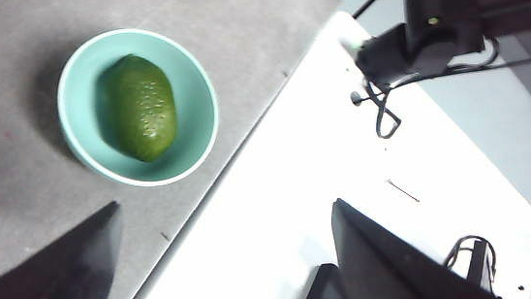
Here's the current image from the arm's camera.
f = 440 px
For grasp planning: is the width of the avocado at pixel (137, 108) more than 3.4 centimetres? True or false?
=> true
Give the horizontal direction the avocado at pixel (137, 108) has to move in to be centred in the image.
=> right
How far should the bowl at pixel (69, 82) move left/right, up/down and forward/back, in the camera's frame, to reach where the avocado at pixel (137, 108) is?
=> 4.6 centimetres right, 1.9 centimetres down, 1.0 centimetres forward
